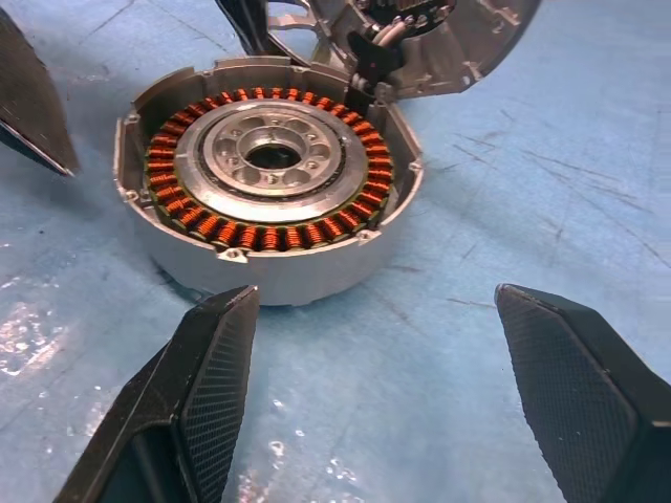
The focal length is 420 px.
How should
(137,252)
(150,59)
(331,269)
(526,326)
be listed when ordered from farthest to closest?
1. (150,59)
2. (137,252)
3. (331,269)
4. (526,326)

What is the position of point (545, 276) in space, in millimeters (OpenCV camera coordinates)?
(79, 9, 152)

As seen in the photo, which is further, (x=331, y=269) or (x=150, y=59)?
(x=150, y=59)

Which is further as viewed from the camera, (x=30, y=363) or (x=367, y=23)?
(x=367, y=23)

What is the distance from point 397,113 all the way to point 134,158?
8.6cm

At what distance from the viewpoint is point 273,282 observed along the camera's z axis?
4.33 inches

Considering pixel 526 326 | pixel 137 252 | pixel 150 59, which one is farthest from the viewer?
pixel 150 59

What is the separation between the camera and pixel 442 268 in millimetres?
147

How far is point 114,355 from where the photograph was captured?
0.113 metres

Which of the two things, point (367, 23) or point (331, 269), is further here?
point (367, 23)

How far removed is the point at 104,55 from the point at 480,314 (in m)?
0.203

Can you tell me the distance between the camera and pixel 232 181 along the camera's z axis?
0.397 ft

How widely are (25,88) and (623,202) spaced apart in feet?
0.759

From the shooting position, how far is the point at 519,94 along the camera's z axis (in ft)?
0.735

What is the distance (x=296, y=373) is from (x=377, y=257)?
1.62 inches

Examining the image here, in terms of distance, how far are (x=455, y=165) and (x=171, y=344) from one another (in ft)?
0.486

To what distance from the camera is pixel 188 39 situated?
21.2 centimetres

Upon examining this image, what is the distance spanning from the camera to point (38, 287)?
0.396 feet

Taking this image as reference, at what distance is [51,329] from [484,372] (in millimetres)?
127

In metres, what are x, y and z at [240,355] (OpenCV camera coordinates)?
(-0.020, 0.023, 0.092)

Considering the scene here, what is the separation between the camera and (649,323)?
0.480 feet

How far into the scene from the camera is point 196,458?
2.51 inches

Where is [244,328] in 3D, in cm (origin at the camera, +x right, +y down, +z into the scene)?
(-2.0, 1.8, 9.5)
